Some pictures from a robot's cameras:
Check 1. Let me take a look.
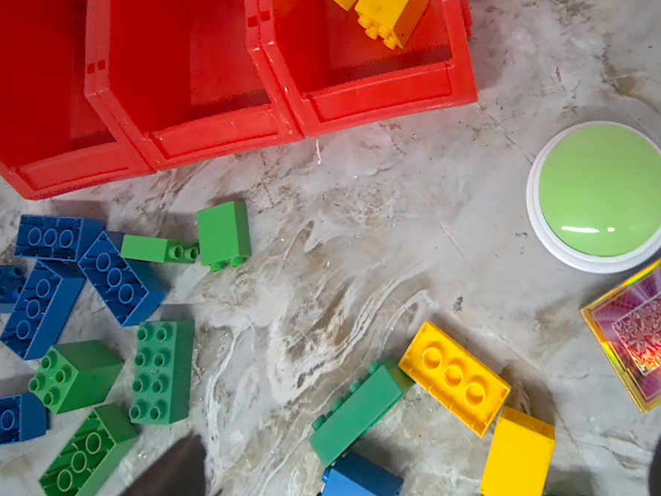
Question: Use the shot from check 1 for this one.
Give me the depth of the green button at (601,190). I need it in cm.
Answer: 25.2 centimeters.

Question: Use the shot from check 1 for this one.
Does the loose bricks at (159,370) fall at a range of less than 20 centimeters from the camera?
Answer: no

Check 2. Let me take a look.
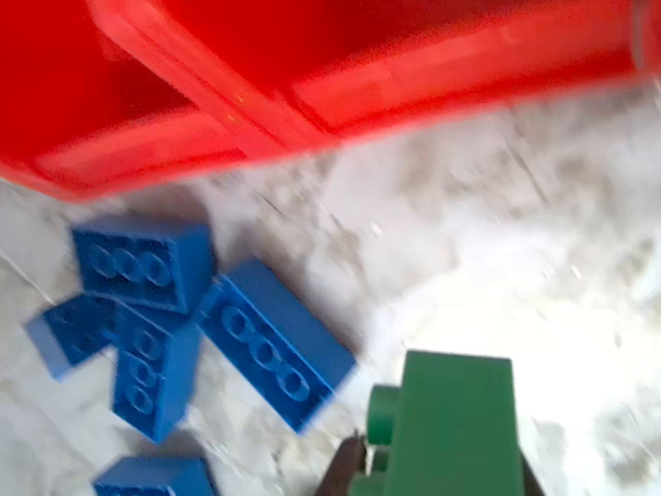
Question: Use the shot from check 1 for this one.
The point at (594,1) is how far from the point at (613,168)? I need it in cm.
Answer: Roughly 11.9 centimeters.

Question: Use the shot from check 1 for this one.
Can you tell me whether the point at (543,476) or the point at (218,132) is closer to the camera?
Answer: I'd say the point at (543,476).

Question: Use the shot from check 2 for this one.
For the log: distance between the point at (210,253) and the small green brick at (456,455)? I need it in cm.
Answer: approx 18.3 centimeters

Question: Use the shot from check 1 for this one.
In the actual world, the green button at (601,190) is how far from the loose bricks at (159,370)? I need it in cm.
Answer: Approximately 31.6 centimeters.

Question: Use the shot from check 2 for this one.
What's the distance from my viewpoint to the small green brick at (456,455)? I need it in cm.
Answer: Looks like 7.5 centimeters.

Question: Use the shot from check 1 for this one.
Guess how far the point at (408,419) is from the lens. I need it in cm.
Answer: Roughly 32.9 centimeters from the viewpoint.

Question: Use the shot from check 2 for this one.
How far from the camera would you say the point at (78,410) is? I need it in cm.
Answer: It's about 35.2 centimeters away.

